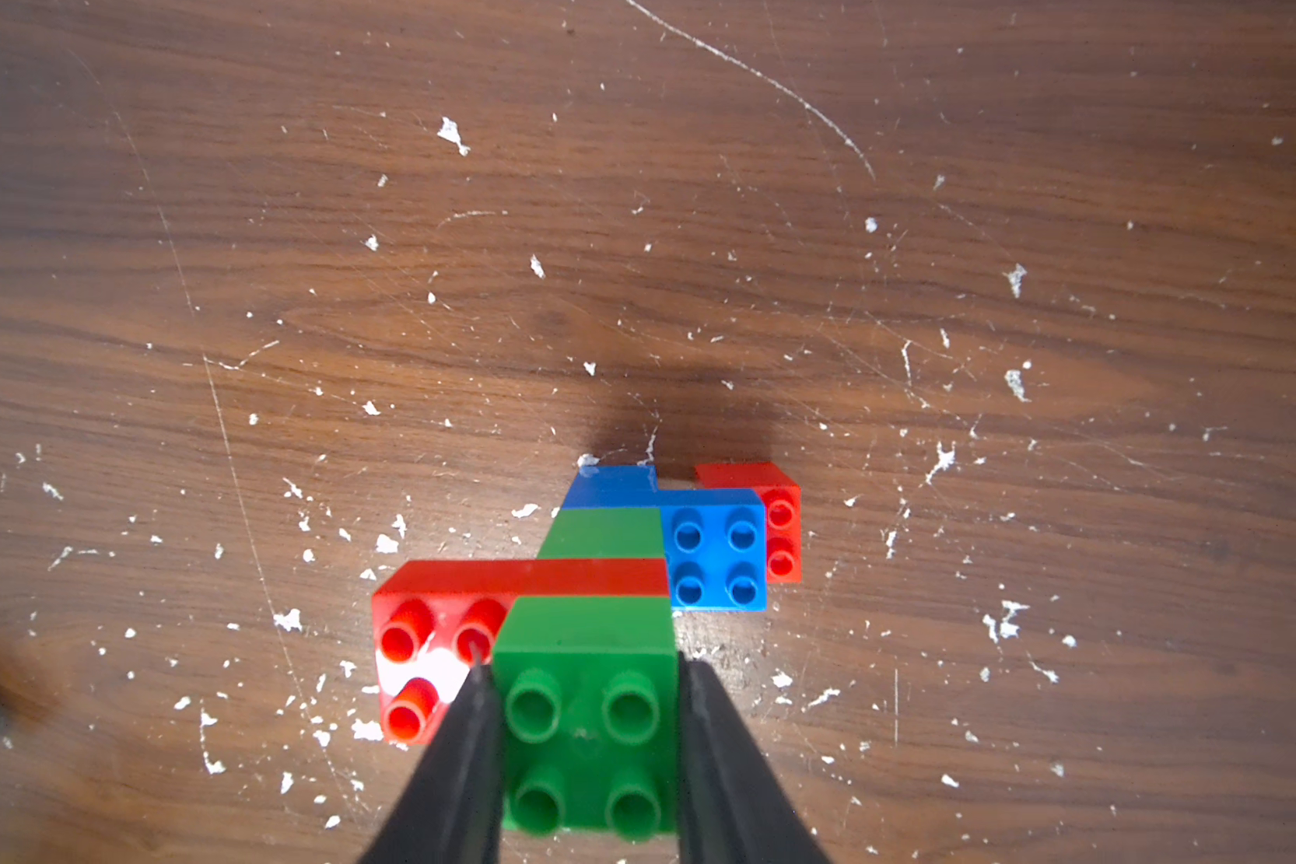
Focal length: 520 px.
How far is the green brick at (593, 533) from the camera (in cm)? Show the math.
Real span: about 2.9 cm
Edge pixels: (548, 533), (662, 533)
Apparent span = 662 - 548 = 114 px
Distance from the camera = focal length * real span / apparent span = 520 * 2.9 / 114 = 13.2 cm
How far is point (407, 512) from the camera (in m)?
0.227
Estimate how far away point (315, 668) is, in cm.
23.9
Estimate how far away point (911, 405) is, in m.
0.202
